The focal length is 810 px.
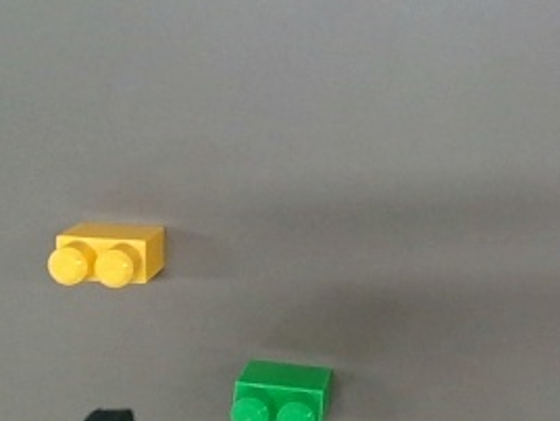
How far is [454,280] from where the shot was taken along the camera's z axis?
0.583 meters

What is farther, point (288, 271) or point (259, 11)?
point (288, 271)

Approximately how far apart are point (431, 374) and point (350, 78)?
0.743ft

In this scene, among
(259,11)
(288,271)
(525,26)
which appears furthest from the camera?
(288,271)

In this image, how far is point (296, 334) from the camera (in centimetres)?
61.6

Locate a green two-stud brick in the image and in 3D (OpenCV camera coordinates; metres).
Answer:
(282, 399), at (0.004, 0.129, 0.584)

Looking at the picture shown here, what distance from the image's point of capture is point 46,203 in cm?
62.9

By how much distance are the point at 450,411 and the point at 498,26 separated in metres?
0.287

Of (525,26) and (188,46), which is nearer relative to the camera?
(525,26)

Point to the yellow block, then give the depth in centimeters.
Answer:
[111,253], 57.8 centimeters

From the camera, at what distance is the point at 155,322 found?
2.084 ft

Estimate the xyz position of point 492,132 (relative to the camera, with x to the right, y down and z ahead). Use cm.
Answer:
(14.9, -5.4, 55.3)

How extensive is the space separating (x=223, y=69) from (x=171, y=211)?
11.1 cm

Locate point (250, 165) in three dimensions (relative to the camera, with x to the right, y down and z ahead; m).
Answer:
(-0.019, -0.033, 0.593)

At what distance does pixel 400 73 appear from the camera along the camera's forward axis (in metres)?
0.556

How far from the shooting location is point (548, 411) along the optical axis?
593 mm

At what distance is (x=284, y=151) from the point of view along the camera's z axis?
58.5 cm

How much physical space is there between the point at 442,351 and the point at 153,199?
0.239 metres

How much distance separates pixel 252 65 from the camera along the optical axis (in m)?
0.575
